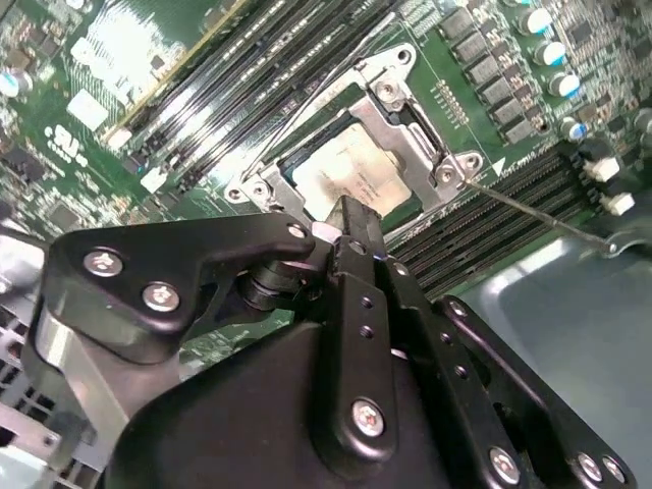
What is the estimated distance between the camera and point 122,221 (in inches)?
7.86

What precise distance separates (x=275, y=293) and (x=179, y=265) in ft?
0.12

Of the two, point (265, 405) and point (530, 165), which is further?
point (530, 165)

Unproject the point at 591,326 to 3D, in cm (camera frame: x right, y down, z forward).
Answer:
(11.2, 3.6, 16.8)

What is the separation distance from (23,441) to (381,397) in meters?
0.17

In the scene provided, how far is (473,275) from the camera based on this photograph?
21.4cm

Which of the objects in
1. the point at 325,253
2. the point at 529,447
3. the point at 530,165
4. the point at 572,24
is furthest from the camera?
the point at 530,165

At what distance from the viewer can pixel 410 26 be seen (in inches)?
6.13

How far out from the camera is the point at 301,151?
175mm

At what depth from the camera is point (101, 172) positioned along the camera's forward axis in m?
0.19

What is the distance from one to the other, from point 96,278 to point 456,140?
0.511 feet

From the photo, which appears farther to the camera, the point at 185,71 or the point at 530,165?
the point at 530,165

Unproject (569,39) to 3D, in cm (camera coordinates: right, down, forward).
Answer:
(9.7, -8.0, 15.8)

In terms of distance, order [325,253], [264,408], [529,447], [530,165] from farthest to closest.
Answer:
[530,165], [325,253], [529,447], [264,408]

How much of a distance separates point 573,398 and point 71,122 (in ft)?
0.77

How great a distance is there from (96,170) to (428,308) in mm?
161

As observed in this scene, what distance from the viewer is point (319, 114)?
171mm

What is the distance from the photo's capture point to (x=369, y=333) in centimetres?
8.7

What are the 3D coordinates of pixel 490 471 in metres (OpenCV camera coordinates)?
(0.027, 0.037, 0.064)

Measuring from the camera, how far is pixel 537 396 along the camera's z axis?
0.317ft

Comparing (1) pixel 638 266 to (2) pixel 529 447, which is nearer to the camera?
(2) pixel 529 447

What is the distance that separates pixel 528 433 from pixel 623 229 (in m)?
0.14

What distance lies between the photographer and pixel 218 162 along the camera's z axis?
0.18 meters
